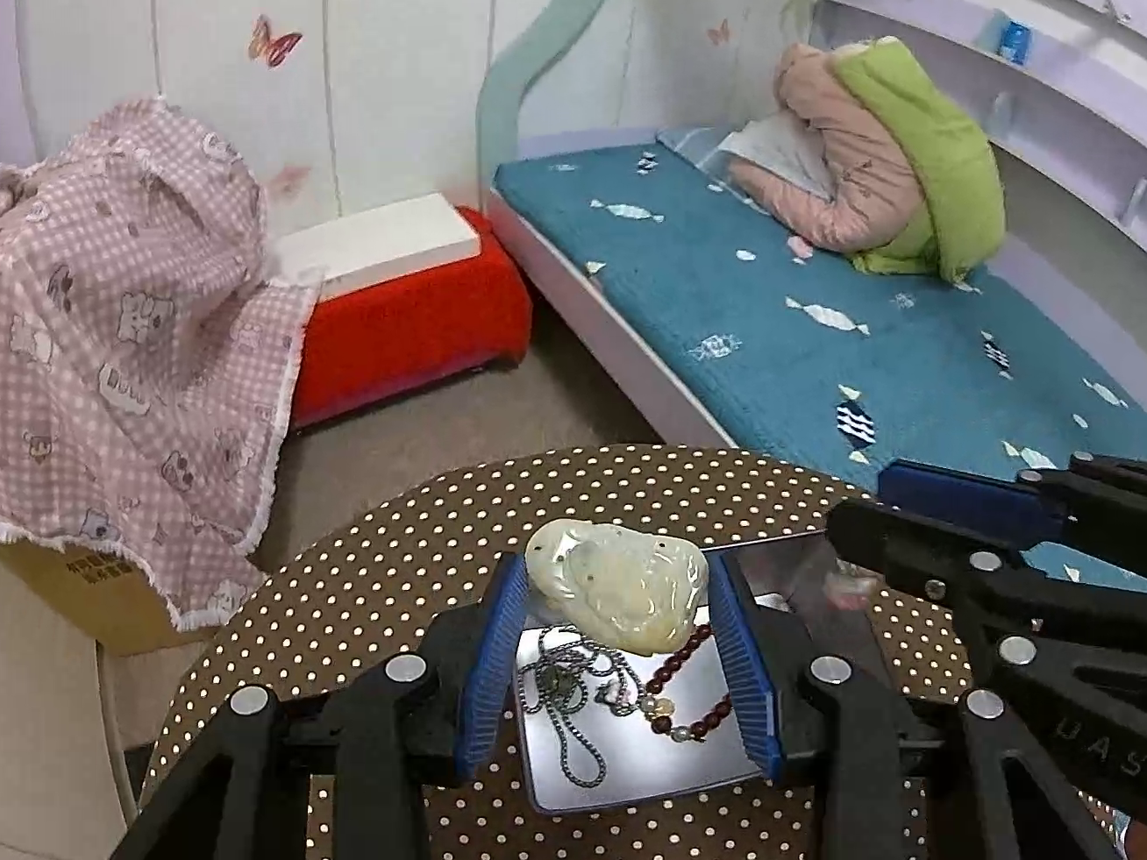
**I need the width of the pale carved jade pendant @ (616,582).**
Roughly 2.8 cm.

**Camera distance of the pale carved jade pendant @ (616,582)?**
Roughly 11.8 cm.

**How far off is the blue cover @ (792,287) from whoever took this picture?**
Roughly 102.3 cm.

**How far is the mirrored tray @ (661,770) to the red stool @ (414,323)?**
Roughly 107.6 cm.

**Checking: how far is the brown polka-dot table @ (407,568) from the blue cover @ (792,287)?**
Roughly 96.3 cm.

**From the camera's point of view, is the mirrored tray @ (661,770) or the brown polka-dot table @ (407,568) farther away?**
The brown polka-dot table.

